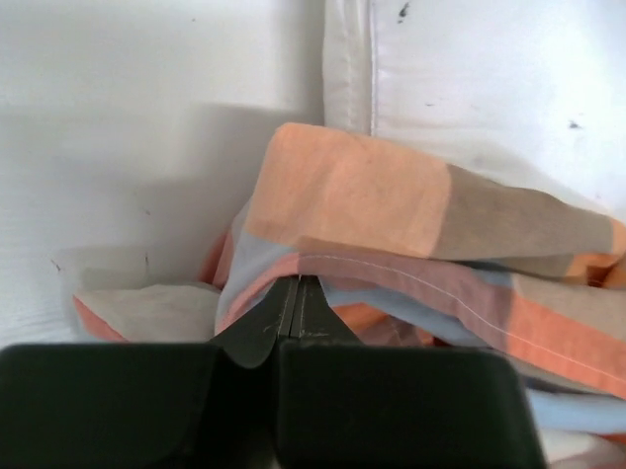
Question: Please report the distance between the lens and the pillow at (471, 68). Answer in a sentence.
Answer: From the viewpoint of this photo, the pillow at (471, 68) is 0.18 metres away.

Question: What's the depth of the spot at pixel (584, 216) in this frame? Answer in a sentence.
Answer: From the lens, the spot at pixel (584, 216) is about 0.18 metres away.

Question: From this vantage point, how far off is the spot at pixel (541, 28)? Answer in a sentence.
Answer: Relative to the camera, the spot at pixel (541, 28) sits at a depth of 0.17 metres.

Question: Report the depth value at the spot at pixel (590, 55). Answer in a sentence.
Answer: The spot at pixel (590, 55) appears at a camera distance of 0.18 metres.

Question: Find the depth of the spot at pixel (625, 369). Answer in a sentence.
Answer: Measured from the camera, the spot at pixel (625, 369) is 0.17 metres away.

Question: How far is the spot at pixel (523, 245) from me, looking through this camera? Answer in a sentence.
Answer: The estimated depth of the spot at pixel (523, 245) from the camera is 0.17 metres.

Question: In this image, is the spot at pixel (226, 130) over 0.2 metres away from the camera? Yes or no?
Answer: Yes

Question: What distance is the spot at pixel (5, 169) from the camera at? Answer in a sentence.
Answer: The scene depth at the spot at pixel (5, 169) is 0.17 metres.

